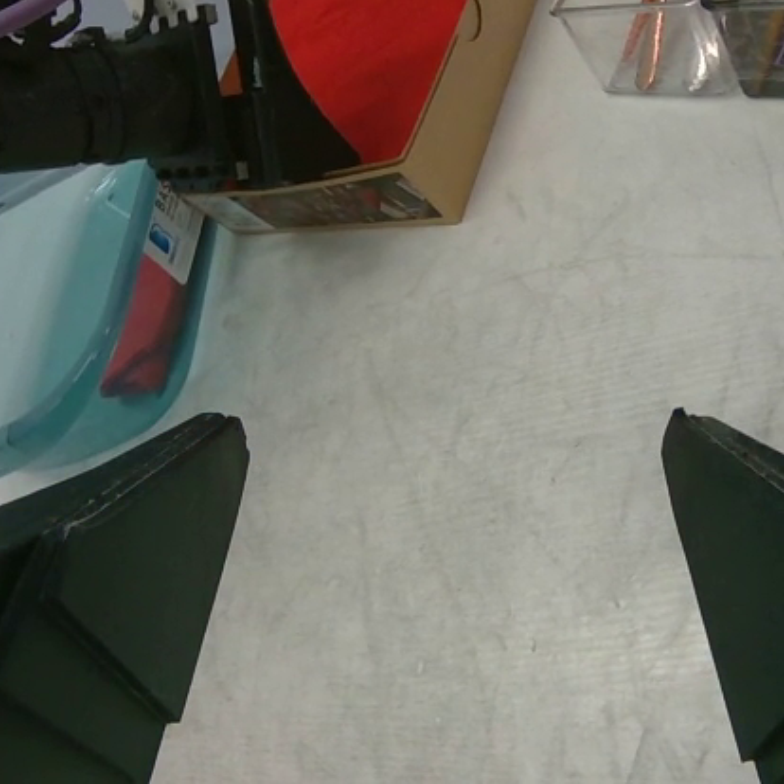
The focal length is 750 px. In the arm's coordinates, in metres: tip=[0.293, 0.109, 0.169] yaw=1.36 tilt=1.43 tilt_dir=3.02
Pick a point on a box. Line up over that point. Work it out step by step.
Box: at (417, 188)
Spot straight below the gripper: (698, 582)
Offset right in the picture ≈ -0.110 m
Offset up in the picture ≈ 0.218 m
Picture right, in the arm's axes = (cos(yaw), sin(yaw)) = (cos(1.36), sin(1.36)) = (0.209, 0.978)
Picture up, in the arm's axes = (-sin(yaw), cos(yaw)) = (-0.978, 0.209)
Move = offset right * picture right + offset up * picture up = -0.110 * (0.209, 0.978) + 0.218 * (-0.978, 0.209) = (-0.236, -0.062) m
Goal = tip + move = (0.293, 0.109) + (-0.236, -0.062) = (0.057, 0.047) m
Distance to move = sqrt((-0.236)^2 + (-0.062)^2) = 0.244 m
Lined up before the move (within 0.02 m)? 0.244 >= 0.02, so no
